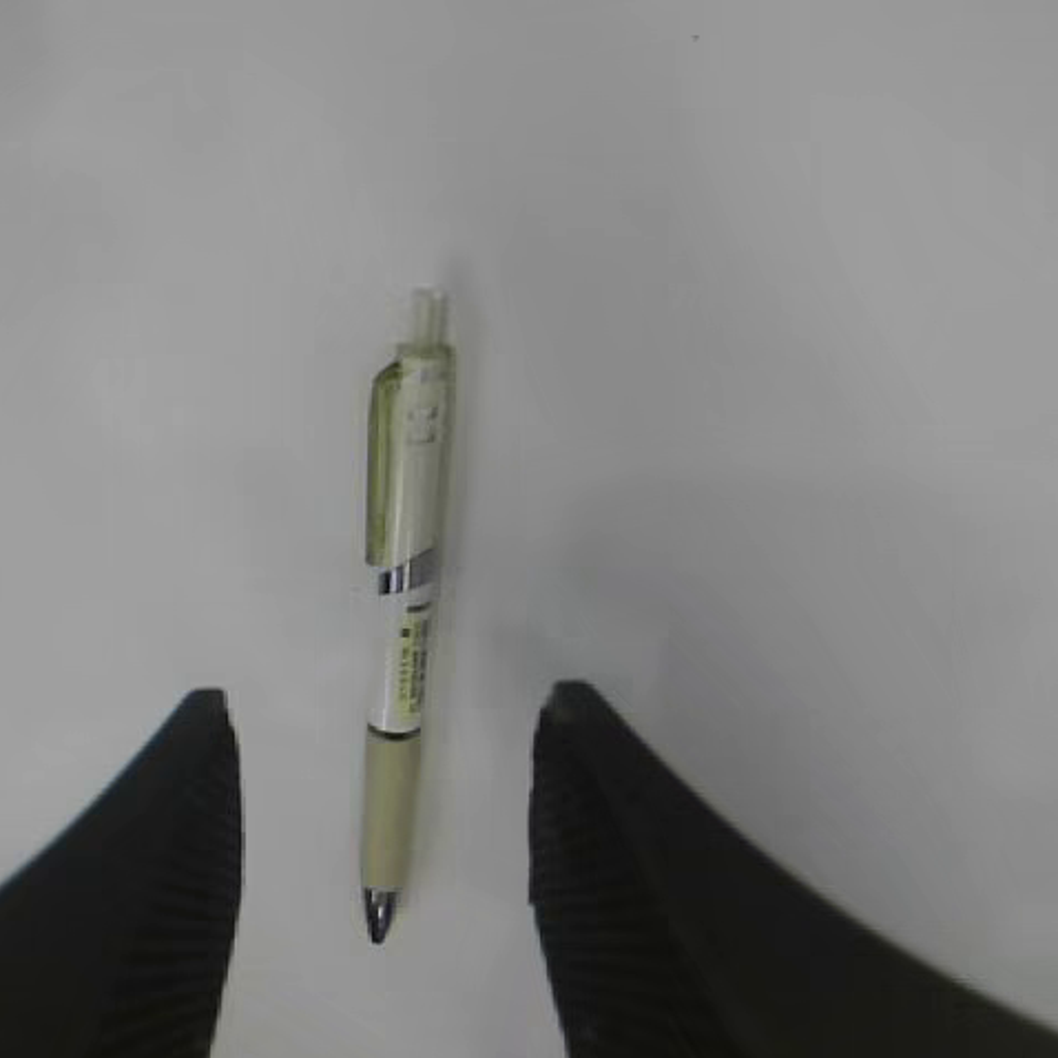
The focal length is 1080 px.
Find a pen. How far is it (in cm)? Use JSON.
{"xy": [412, 397], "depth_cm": 21.2}
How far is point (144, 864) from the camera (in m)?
0.081
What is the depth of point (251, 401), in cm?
23.0
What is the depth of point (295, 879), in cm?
26.1
